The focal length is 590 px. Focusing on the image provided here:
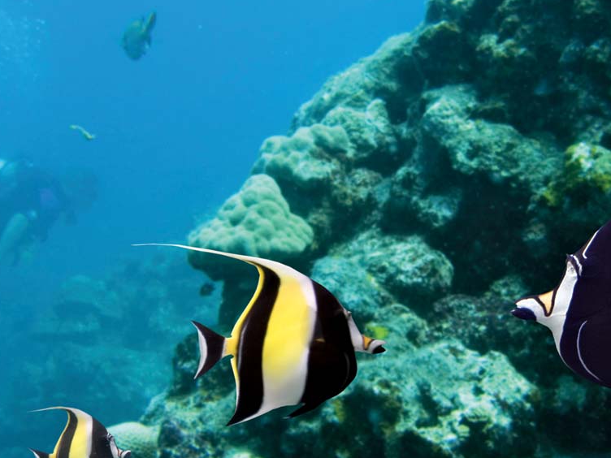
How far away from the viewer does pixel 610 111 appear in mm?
4942

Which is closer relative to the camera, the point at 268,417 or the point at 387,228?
the point at 268,417

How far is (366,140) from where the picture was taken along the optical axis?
22.2 feet

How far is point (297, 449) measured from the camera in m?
4.33

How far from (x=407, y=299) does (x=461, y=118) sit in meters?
1.76

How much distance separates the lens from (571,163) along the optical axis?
4.23m

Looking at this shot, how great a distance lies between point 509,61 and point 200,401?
14.2ft

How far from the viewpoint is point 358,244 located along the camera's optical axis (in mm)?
5860

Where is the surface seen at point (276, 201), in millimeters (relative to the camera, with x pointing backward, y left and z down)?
(-6047, 260, -278)

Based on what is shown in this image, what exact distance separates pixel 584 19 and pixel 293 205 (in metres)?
3.43

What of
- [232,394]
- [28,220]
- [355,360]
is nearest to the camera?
[355,360]

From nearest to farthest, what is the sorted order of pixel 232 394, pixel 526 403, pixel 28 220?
pixel 526 403, pixel 232 394, pixel 28 220

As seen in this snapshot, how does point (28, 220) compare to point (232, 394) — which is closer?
point (232, 394)

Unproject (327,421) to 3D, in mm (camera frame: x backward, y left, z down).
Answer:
(-3987, -165, 1303)

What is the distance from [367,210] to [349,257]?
3.06ft

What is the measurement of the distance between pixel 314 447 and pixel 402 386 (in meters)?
0.85

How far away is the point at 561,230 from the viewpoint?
4313 mm

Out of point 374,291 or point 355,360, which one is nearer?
point 355,360

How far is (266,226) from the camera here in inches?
226

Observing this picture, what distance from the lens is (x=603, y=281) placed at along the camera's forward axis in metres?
1.06

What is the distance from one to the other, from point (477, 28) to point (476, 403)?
4349mm

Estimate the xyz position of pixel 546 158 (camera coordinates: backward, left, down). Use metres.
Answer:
(-4.92, -2.10, -0.61)

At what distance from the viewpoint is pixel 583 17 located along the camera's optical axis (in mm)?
5317
